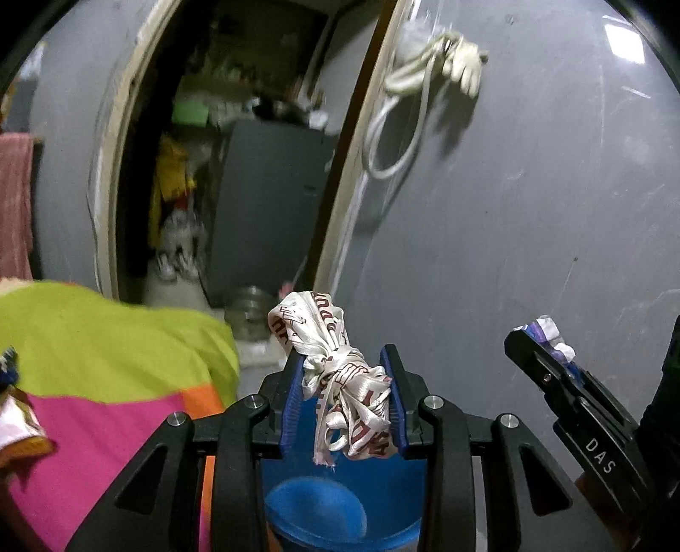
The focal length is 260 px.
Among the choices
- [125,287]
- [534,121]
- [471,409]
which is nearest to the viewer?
[534,121]

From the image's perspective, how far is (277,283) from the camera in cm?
119.0

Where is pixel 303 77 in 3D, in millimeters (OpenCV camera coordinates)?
(-274, -1503, 1413)

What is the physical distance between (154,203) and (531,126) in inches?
65.45

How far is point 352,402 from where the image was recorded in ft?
0.302

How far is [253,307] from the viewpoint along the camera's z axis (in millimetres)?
1012

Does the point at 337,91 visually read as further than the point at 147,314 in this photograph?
Yes

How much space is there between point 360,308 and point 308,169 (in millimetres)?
621

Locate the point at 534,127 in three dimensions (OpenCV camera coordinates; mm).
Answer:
(429, -355, 377)

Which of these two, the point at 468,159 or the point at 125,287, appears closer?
the point at 468,159

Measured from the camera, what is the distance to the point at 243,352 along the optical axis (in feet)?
3.031

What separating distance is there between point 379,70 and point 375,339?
888 millimetres

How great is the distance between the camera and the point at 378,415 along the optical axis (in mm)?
86

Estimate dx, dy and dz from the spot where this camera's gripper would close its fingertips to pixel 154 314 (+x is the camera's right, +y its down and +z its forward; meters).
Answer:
(-0.207, -0.004, 0.104)

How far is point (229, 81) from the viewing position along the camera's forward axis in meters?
1.250

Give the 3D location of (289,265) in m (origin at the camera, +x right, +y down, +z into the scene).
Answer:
(-0.240, -0.098, 1.182)

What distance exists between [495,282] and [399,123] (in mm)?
547

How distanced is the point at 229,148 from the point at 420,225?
2.382 feet

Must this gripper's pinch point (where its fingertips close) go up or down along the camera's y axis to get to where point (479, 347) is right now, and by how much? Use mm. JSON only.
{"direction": "down", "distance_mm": 106}

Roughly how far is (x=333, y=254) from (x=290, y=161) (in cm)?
45.9

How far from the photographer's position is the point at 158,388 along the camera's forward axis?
14.8 cm

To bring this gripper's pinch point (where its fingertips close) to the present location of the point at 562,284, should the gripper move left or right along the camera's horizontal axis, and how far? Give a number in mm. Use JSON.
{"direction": "right", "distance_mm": 431}

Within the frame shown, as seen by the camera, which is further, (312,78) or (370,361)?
(312,78)

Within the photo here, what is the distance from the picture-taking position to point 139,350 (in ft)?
0.553

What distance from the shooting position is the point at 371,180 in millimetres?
761

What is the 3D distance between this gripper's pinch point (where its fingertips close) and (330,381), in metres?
0.027

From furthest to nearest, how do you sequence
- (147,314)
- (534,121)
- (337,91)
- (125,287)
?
(337,91) > (125,287) > (534,121) > (147,314)
